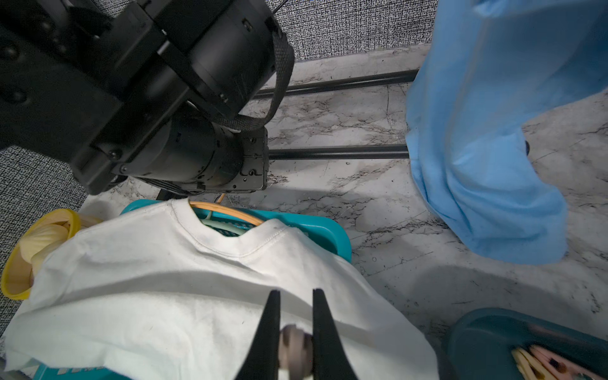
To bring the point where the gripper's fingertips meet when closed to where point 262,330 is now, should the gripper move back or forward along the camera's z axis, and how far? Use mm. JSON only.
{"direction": "back", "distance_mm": 25}

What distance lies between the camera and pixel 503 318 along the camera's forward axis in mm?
203

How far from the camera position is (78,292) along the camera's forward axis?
24.2 centimetres

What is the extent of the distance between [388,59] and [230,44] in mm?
474

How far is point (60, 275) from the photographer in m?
0.259

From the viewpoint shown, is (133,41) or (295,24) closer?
(133,41)

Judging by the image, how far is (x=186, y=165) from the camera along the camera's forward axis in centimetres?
13.8

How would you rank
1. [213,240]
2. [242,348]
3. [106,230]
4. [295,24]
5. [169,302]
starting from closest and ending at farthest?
[242,348]
[169,302]
[213,240]
[106,230]
[295,24]

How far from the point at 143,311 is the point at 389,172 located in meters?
0.368

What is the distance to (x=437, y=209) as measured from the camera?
29.3cm

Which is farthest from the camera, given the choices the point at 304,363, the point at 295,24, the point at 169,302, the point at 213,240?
the point at 295,24

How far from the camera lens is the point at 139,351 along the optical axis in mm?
205

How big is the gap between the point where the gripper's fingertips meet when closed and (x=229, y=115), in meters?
0.106

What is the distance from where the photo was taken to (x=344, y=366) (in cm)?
5.7

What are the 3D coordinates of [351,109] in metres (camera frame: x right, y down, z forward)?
(0.115, -0.147, 0.447)

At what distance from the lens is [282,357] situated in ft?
0.236

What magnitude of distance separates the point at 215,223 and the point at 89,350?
6.72 inches

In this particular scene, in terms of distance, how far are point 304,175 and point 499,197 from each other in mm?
270

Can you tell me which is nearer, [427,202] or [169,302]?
[169,302]

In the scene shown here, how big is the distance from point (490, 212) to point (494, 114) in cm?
11.1

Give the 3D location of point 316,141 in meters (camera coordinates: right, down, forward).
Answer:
(0.042, -0.082, 0.433)

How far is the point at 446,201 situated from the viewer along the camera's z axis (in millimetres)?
281

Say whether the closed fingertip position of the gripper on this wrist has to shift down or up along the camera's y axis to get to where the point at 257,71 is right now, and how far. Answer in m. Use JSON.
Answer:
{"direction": "up", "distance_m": 0.114}

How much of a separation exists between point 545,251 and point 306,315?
0.829 ft

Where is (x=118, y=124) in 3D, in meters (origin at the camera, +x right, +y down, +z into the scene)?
(-0.091, -0.029, 0.109)

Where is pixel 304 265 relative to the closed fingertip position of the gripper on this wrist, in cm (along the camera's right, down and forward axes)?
(0.7, 2.4, 11.3)

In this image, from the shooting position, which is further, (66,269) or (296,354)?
(66,269)
